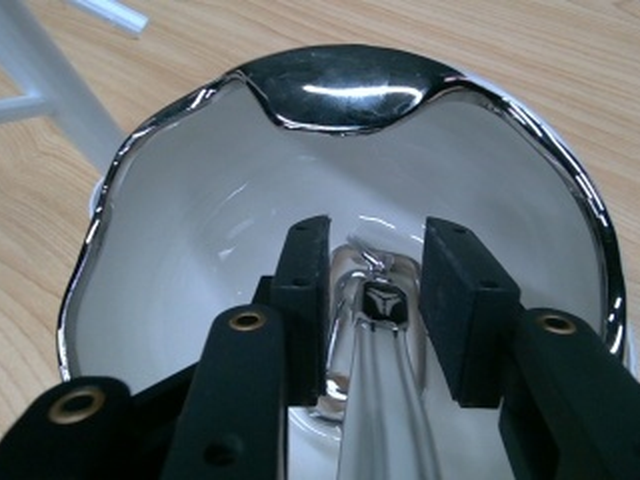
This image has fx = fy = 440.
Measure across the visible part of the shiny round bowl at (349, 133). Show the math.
True size ≈ 12.4 cm
Edges: (90, 228), (597, 192)
Apparent size = √((597 - 90)² + (228 - 192)²) = 508 px
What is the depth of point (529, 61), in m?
0.251
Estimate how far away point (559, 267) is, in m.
0.104
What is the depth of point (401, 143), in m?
0.137
